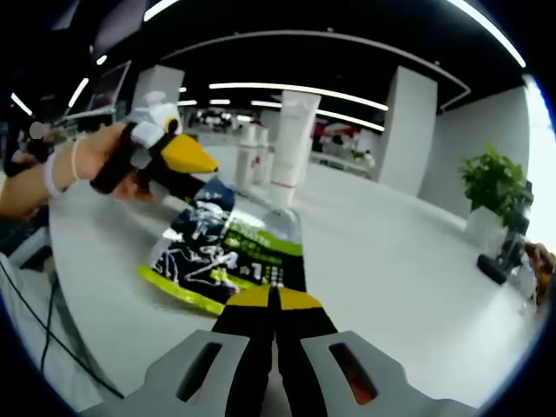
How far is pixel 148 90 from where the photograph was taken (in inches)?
114.13

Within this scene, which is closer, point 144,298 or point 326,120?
point 144,298

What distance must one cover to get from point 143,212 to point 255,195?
0.195 meters

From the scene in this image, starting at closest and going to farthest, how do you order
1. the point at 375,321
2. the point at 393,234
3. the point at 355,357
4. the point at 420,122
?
the point at 355,357, the point at 375,321, the point at 393,234, the point at 420,122

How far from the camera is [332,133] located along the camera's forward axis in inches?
180.12

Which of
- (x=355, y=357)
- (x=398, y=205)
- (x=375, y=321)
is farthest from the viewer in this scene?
(x=398, y=205)

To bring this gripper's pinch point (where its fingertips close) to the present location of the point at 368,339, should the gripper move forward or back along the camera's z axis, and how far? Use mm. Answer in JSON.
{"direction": "back", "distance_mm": 35}

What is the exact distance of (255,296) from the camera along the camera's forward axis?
9.2cm

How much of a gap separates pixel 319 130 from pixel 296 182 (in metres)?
4.971

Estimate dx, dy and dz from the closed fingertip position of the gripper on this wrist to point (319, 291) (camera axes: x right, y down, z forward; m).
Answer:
(0.023, 0.012, 0.007)

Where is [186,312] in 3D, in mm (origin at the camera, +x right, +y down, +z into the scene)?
(-57, 66, 94)

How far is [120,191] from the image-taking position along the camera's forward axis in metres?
0.168

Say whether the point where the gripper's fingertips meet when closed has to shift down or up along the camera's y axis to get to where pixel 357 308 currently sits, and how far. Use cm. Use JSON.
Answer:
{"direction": "down", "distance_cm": 2.5}

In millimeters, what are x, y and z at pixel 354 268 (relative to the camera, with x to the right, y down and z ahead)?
(82, 64, 173)

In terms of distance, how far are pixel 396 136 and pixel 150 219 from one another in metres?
2.885

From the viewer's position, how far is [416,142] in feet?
6.527

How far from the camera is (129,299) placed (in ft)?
0.275

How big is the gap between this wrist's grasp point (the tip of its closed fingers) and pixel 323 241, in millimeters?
104

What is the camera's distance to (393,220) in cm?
35.9

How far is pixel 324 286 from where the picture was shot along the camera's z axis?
0.142 meters

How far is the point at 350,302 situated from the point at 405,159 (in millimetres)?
2814

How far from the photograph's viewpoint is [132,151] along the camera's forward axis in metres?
0.147

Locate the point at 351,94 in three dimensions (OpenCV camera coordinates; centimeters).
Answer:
(186.1, -282.7, 368.4)

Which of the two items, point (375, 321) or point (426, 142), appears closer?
point (375, 321)

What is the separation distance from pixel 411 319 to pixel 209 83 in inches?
224.28

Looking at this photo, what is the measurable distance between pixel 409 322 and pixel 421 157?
2900 millimetres
